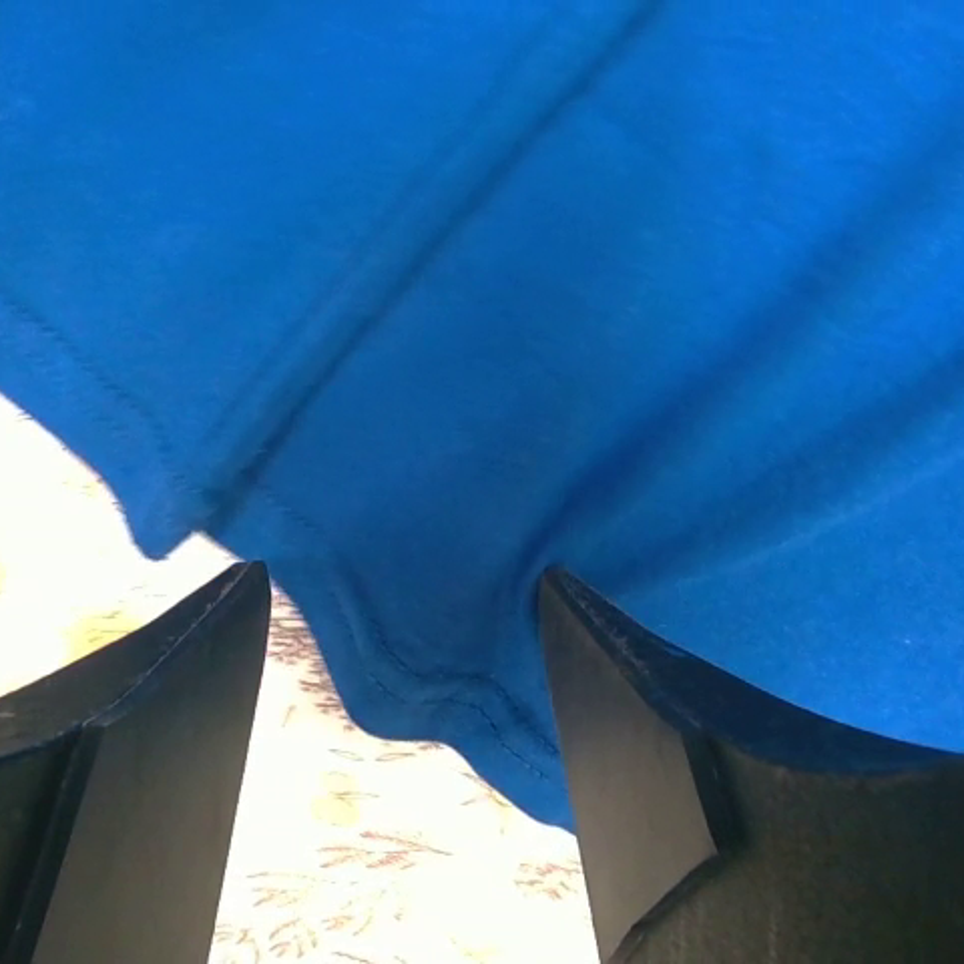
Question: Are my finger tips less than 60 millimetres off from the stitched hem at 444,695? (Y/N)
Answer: Y.

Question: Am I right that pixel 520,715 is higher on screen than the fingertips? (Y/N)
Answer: N.

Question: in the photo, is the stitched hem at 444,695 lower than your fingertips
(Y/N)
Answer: Y.

